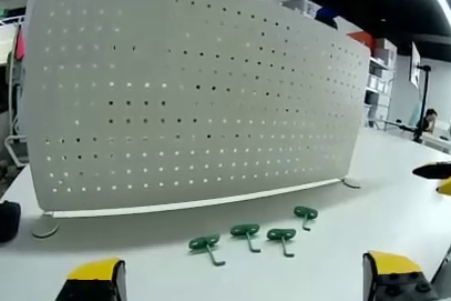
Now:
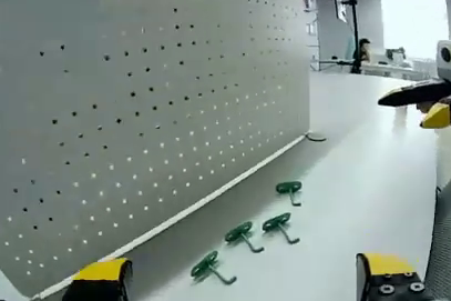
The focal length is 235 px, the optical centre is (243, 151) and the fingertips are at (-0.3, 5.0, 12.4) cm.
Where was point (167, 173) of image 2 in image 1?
[205, 162]
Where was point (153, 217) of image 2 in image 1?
[179, 193]
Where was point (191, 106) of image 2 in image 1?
[243, 114]
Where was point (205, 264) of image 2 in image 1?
[204, 243]
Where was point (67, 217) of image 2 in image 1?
[108, 160]
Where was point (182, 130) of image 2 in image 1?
[229, 131]
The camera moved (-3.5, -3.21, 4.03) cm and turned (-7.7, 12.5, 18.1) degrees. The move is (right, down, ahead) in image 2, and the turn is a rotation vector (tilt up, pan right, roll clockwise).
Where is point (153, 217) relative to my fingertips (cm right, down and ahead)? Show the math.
Match in image 1: (179, 193)
Lens distortion: too large to triangulate
Depth by eye ≈ 31.9 cm
Right of the camera ≈ -13.2 cm
Down from the camera ≈ 9.6 cm
Offset = (right, down, depth) − fingertips = (-13.2, 9.6, 31.9) − (-0.3, 5.0, 12.4) = (-12.9, 4.6, 19.5) cm
If I closed now, would that point be between the fingertips? no
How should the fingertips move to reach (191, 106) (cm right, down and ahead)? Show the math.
Match in image 1: (243, 114)
Lens distortion: too large to triangulate
Depth by eye ≈ 33.0 cm
Right of the camera ≈ -7.5 cm
Down from the camera ≈ -6.6 cm
Offset = (right, down, depth) − fingertips = (-7.5, -6.6, 33.0) − (-0.3, 5.0, 12.4) = (-7.2, -11.6, 20.6) cm
If I closed now, would that point be between the fingertips? no
